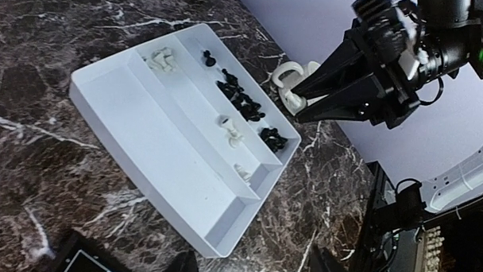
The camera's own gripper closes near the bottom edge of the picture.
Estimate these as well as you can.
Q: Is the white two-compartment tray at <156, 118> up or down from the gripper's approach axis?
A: down
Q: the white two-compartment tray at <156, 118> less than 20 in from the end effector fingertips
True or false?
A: true
